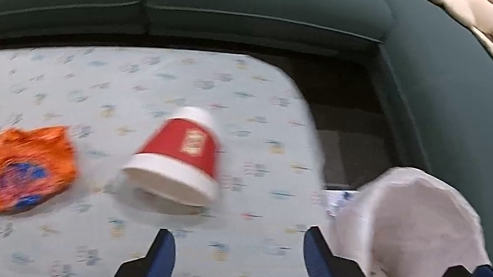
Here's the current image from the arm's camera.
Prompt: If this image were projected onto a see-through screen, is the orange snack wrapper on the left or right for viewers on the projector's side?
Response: left

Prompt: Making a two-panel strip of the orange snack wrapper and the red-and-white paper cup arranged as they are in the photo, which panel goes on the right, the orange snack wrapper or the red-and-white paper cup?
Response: the red-and-white paper cup

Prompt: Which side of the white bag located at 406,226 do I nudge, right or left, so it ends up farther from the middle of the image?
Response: left

